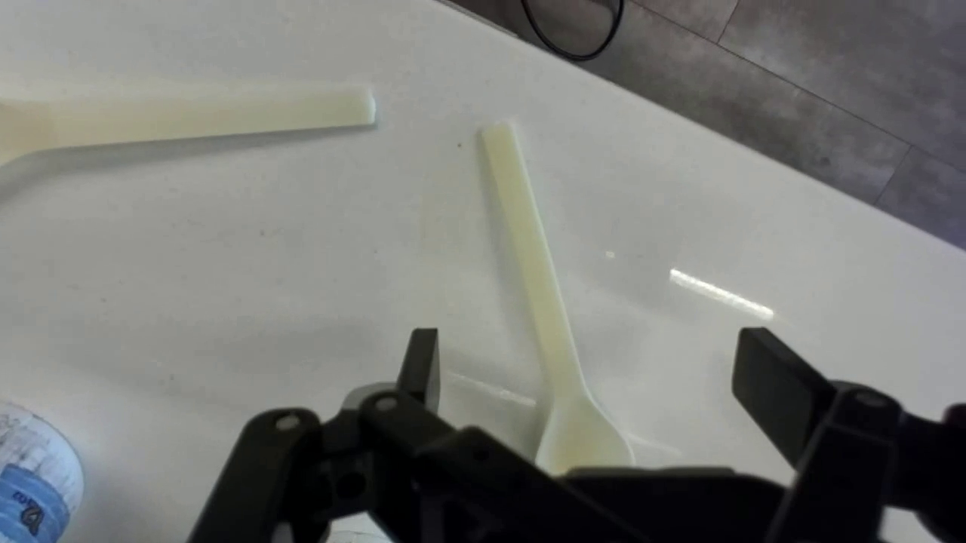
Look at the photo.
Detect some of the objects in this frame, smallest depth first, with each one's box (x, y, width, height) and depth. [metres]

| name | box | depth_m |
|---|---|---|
| white plastic spoon | [0, 87, 375, 78] | 0.159 |
| white blue container | [0, 402, 84, 141] | 0.177 |
| white plastic spoon | [481, 121, 153, 353] | 0.207 |

